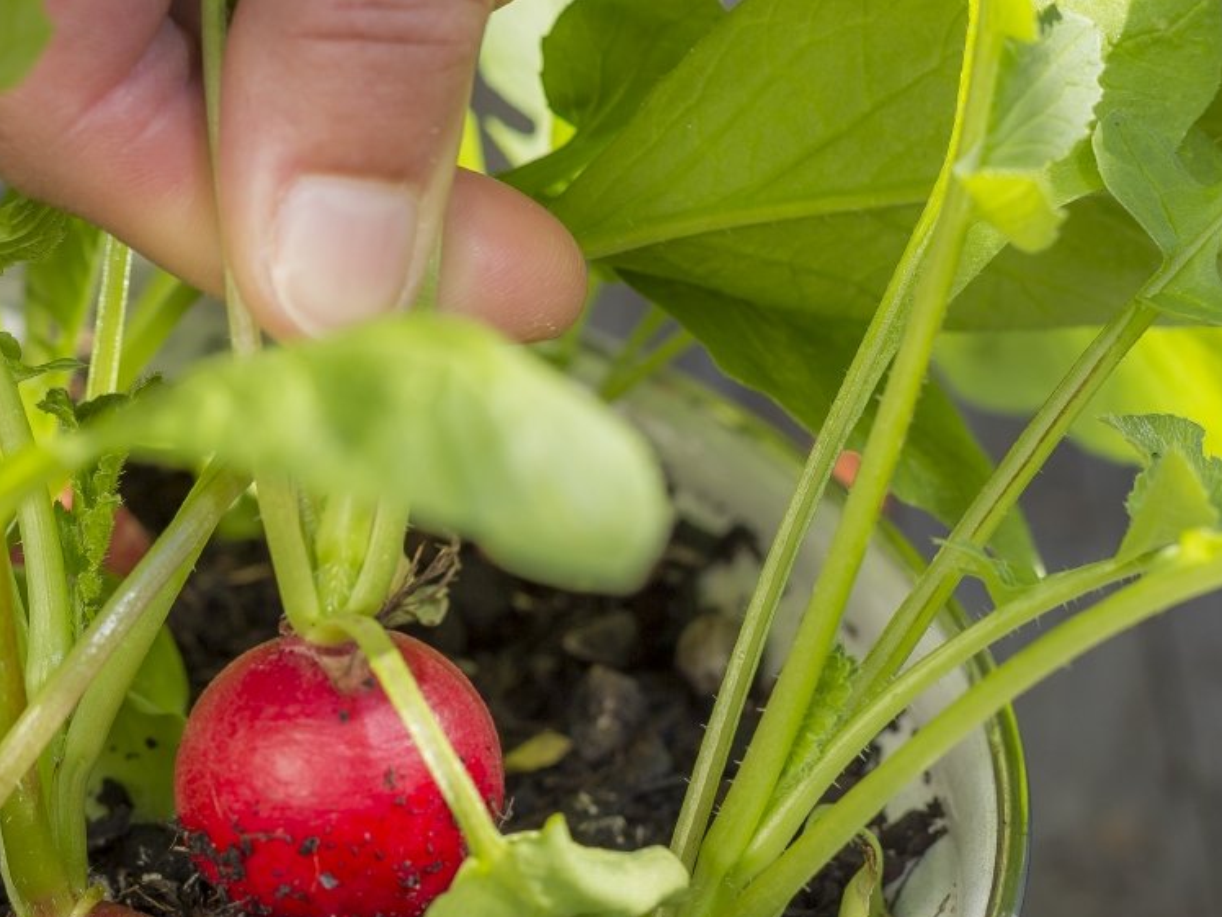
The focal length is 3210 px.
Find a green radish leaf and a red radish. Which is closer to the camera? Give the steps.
Green radish leaf: pixel (425, 440), depth ≈ 22.1 cm
Red radish: pixel (327, 785), depth ≈ 31.5 cm
Depths: 22.1 < 31.5
Answer: green radish leaf
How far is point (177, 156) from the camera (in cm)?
31.1
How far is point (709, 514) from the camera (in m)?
0.405
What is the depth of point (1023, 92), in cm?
28.1
